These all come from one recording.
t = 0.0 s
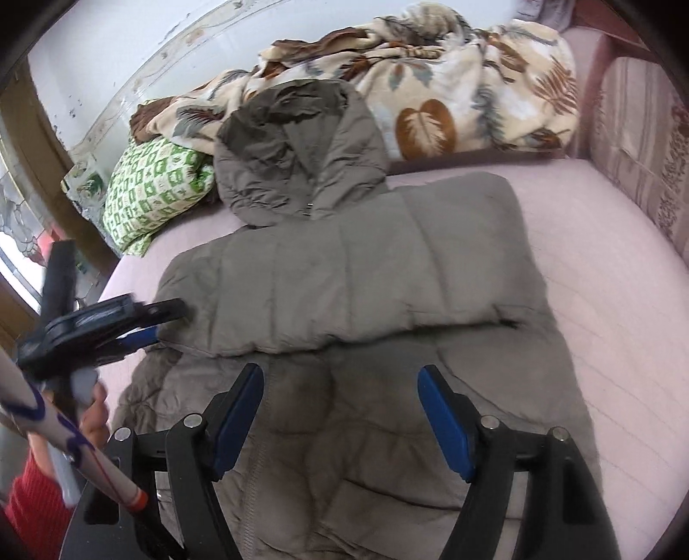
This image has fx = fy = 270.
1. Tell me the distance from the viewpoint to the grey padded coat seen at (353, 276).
Approx. 9.0 inches.
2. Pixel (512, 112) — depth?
Approx. 12.1 inches.
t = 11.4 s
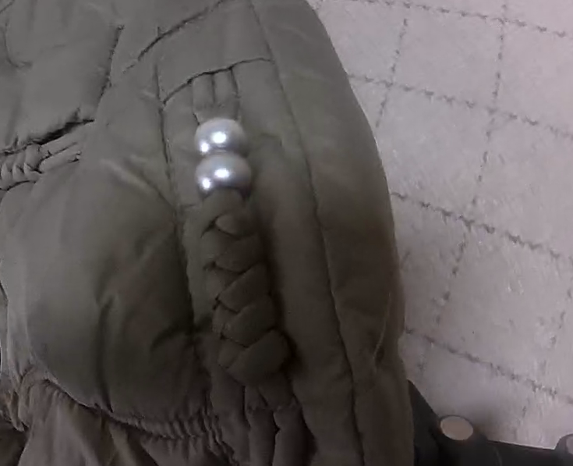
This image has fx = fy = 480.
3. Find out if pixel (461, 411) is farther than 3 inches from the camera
Yes.
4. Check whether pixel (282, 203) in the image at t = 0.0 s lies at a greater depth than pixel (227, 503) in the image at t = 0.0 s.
Yes.
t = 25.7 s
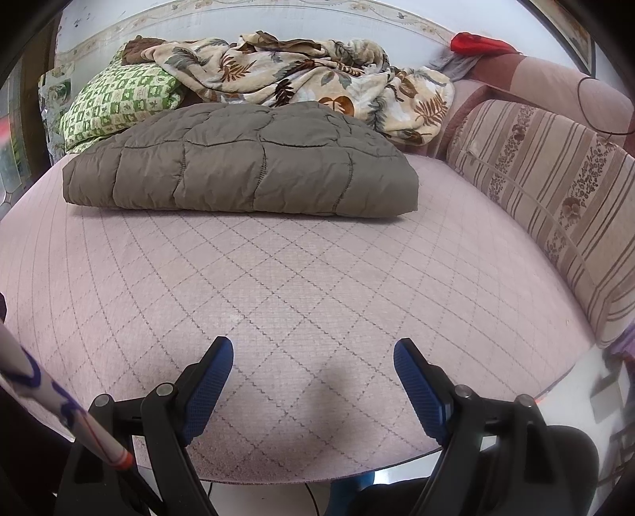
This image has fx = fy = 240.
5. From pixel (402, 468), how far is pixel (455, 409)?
Approx. 4.0 inches.
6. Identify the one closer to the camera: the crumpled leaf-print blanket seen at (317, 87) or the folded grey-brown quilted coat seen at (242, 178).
The folded grey-brown quilted coat.
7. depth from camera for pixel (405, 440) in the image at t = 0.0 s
Approx. 6.1 inches.
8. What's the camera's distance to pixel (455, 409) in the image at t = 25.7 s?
Approx. 2.5 inches.
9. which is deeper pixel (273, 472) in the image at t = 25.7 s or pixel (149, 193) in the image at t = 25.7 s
Pixel (149, 193) in the image at t = 25.7 s.
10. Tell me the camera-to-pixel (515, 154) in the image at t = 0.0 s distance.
Approx. 14.8 inches.
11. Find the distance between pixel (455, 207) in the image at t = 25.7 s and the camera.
Approx. 16.0 inches.
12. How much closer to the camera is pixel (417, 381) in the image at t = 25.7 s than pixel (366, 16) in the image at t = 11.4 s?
2.9 inches.
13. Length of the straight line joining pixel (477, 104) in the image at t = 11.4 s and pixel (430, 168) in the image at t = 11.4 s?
Approx. 1.0 inches.
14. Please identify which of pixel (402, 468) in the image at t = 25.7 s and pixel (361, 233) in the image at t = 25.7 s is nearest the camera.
Pixel (402, 468) in the image at t = 25.7 s.
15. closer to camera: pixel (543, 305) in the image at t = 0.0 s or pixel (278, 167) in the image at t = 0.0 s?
Pixel (543, 305) in the image at t = 0.0 s.
